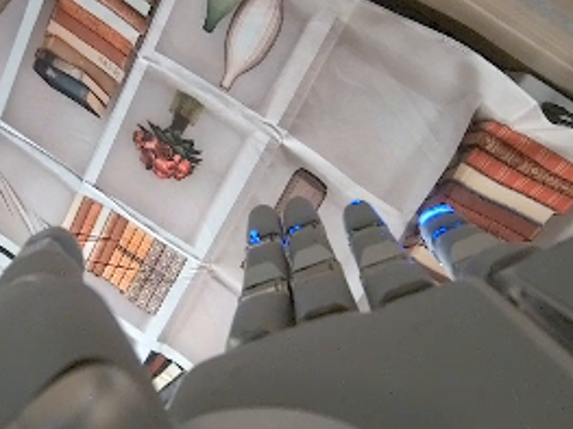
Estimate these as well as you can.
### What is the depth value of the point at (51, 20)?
About 60.0 cm

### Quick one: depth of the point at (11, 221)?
About 67.8 cm

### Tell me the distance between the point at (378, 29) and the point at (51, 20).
About 42.3 cm

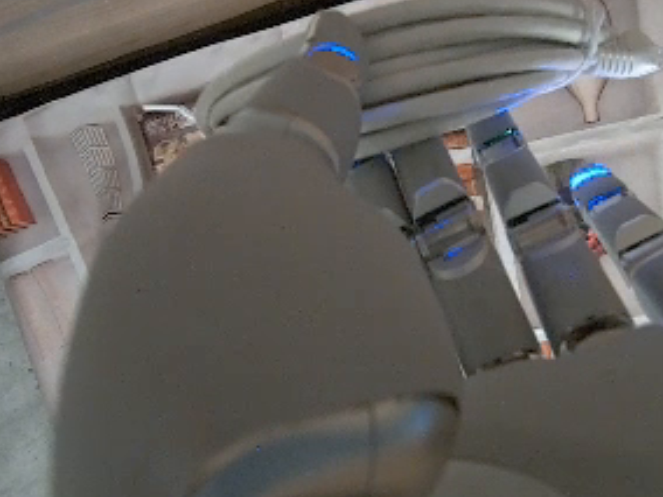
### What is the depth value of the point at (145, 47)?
About 70.3 cm

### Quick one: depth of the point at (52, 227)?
About 83.8 cm

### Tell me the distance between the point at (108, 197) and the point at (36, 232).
About 14.3 cm

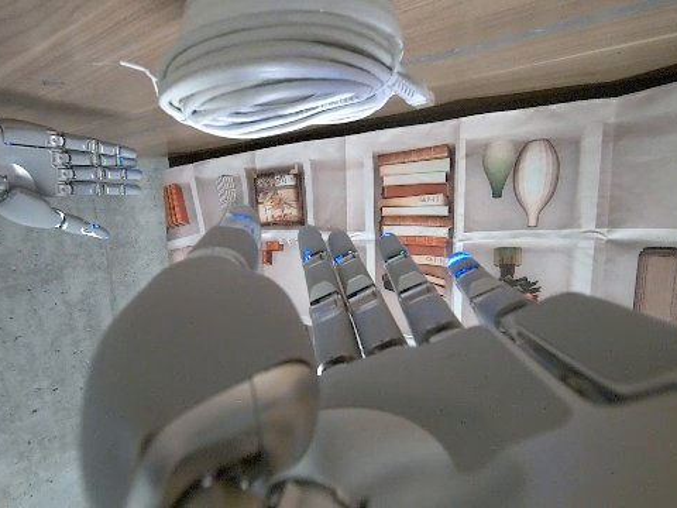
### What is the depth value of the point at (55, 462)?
About 71.5 cm

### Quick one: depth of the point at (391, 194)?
About 62.7 cm

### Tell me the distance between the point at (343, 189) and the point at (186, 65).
About 52.3 cm

